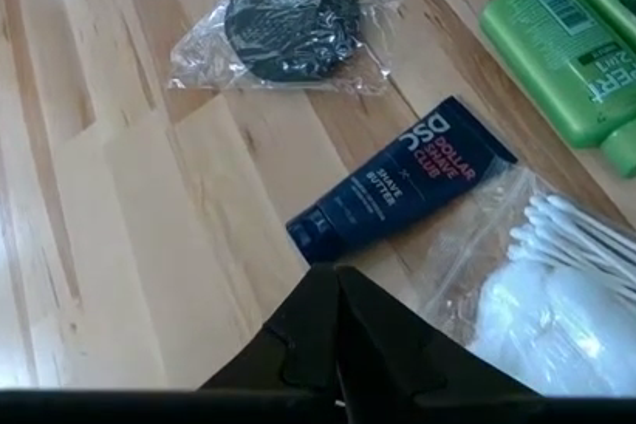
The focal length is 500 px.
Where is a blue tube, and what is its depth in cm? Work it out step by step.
Position in the image: (446, 157)
Endpoints: (301, 251), (485, 128)
Span in pixels = √((485 - 301)² + (251 - 128)²) = 221 px
Real span ≈ 10.1 cm
Distance from the camera = focal length · real span / span in pixels = 500 · 10.1 / 221 = 22.9 cm
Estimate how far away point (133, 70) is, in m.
0.346
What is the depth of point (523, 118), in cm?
22.6
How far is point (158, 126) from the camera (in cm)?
32.0
